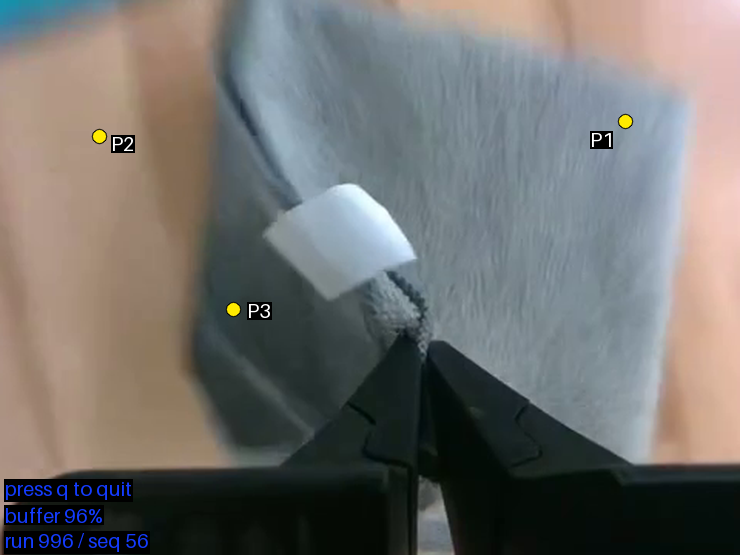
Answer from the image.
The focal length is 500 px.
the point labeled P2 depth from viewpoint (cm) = 15.8
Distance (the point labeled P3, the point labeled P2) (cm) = 6.8
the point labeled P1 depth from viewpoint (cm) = 17.0
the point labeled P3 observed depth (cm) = 15.8
